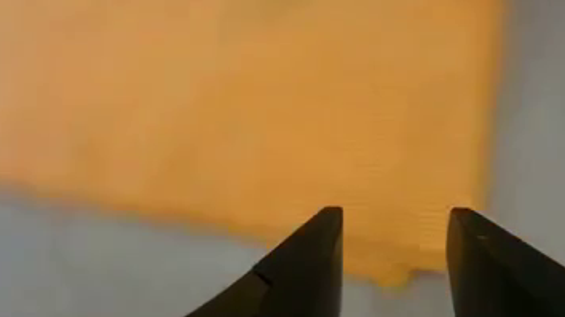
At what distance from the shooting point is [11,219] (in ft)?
0.614

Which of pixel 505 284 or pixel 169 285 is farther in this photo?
pixel 169 285

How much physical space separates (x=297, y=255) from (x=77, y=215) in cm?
12.5

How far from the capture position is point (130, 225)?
17.9 cm

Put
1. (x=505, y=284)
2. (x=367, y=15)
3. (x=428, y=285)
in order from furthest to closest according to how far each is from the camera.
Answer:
(x=367, y=15) → (x=428, y=285) → (x=505, y=284)

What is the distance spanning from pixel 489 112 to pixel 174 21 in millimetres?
117

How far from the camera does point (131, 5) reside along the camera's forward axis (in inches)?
7.87

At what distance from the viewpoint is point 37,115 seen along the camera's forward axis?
195mm

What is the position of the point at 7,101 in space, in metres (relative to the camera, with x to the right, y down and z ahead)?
(-0.099, -0.021, 0.199)

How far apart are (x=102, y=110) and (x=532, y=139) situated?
0.148m

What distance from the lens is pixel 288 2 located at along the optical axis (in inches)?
7.43

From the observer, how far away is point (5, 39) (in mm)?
206

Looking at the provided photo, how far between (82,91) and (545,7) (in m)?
0.168

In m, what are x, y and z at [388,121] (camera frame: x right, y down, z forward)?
(0.036, -0.012, 0.171)

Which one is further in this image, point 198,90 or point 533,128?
point 198,90

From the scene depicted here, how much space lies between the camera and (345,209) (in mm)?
167

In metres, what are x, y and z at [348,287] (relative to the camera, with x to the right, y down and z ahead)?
(0.021, 0.040, 0.161)

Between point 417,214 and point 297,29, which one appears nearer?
point 417,214

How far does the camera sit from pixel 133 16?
0.198 m

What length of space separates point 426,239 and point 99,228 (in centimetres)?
10.8

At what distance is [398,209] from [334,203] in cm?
2.1

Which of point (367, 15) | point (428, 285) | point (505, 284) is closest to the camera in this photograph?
point (505, 284)

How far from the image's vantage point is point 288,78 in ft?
0.595
